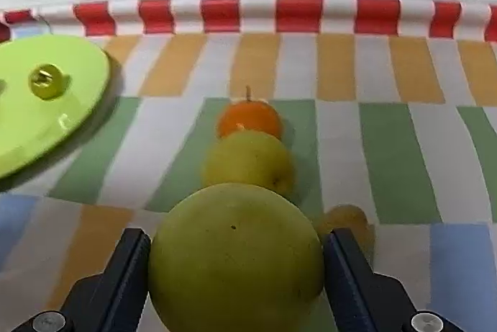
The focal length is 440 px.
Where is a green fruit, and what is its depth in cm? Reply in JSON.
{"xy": [236, 258], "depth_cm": 9.9}
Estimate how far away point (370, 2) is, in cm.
38.2
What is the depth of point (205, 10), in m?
0.41
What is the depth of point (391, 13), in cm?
38.3
